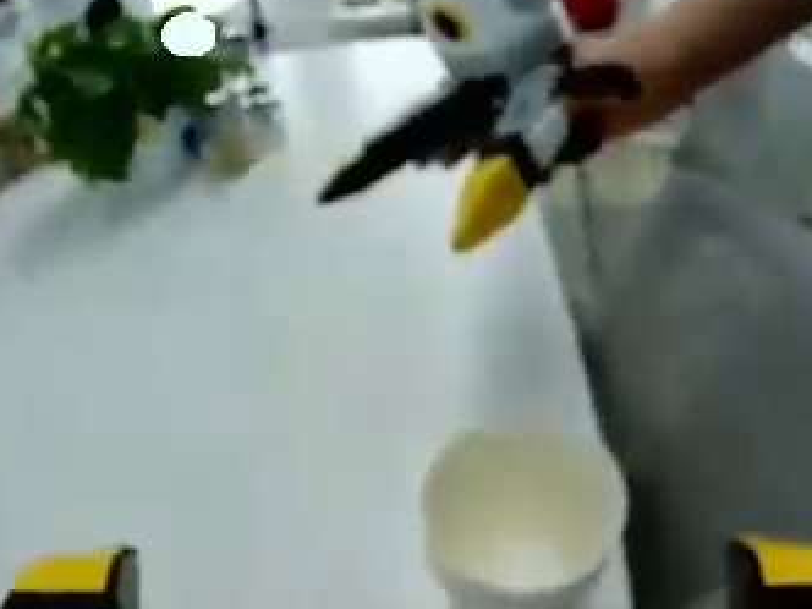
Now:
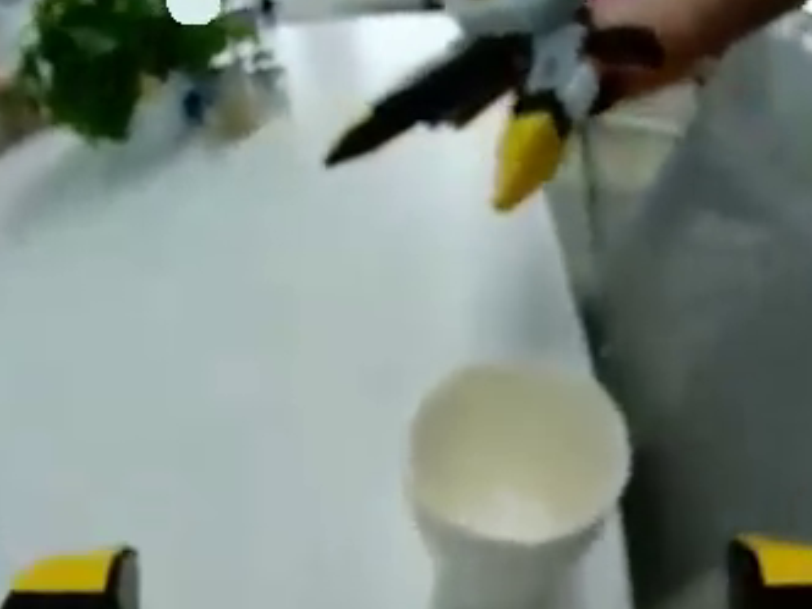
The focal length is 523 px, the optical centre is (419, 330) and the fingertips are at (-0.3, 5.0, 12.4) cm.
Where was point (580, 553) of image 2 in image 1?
[587, 588]
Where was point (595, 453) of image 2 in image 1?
[595, 504]
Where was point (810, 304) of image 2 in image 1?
[803, 331]
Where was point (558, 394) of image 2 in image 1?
[558, 454]
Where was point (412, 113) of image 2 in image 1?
[403, 152]
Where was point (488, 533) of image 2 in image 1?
[503, 585]
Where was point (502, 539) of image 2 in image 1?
[515, 590]
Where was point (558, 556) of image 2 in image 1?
[567, 594]
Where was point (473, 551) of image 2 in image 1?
[488, 601]
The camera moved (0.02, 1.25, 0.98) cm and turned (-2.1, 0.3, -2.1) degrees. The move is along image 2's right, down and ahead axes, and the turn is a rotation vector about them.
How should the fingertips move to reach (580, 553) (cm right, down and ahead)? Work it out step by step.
Same point in image 1: (587, 588)
Lens distortion: too large to triangulate
Depth ≈ 15.6 cm
Right of the camera ≈ 5.3 cm
Down from the camera ≈ 7.4 cm
From the fingertips = (right, down, depth) - fingertips = (5.3, 7.4, 15.6) - (-0.3, 5.0, 12.4) = (5.6, 2.4, 3.2) cm
If I closed now, would that point be between the fingertips? no
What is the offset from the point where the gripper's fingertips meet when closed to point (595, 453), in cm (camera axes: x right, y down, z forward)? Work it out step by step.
Same point in image 1: (595, 504)
Lens distortion: too large to triangulate
Depth ≈ 16.0 cm
Right of the camera ≈ 5.7 cm
Down from the camera ≈ 4.0 cm
From the fingertips = (right, down, depth) - fingertips = (5.7, 4.0, 16.0) - (-0.3, 5.0, 12.4) = (6.0, -1.0, 3.6) cm
If I closed now, would that point be between the fingertips? no
